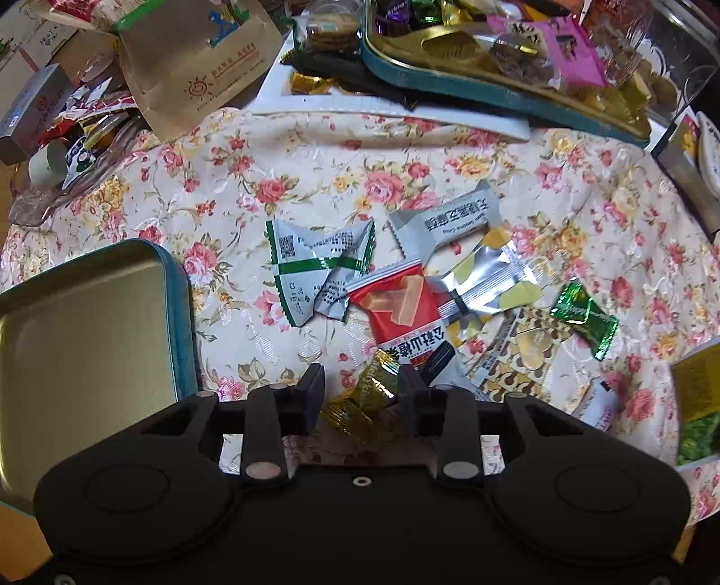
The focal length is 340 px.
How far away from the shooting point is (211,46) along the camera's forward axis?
0.657 feet

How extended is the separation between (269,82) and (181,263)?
0.563 feet

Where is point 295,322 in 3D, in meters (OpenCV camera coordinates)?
(-0.041, 0.018, 0.200)

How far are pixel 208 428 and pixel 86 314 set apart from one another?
0.738 feet

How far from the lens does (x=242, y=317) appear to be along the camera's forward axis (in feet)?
0.669

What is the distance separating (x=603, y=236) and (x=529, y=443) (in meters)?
0.225

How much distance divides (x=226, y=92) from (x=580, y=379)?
35.2 cm

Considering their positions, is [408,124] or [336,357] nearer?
[336,357]

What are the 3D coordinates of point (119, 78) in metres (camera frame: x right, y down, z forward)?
(-0.270, -0.238, 0.238)

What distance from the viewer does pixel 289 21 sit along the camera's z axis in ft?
0.738

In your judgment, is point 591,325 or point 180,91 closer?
point 591,325

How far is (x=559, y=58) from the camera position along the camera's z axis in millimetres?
190

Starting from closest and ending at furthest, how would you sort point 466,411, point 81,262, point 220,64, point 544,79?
point 466,411
point 544,79
point 81,262
point 220,64

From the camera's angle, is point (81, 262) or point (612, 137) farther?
point (612, 137)

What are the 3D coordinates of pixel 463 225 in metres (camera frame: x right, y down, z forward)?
(0.061, -0.042, 0.197)

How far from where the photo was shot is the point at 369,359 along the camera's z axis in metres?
0.196

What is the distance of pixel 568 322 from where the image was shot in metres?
0.187

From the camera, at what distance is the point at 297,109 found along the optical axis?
23.0 centimetres

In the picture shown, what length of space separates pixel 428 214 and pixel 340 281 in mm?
67

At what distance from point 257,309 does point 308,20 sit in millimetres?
251

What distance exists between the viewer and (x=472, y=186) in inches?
8.87

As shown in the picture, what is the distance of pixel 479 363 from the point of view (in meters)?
0.186

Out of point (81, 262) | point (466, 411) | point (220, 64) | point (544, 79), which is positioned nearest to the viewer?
point (466, 411)
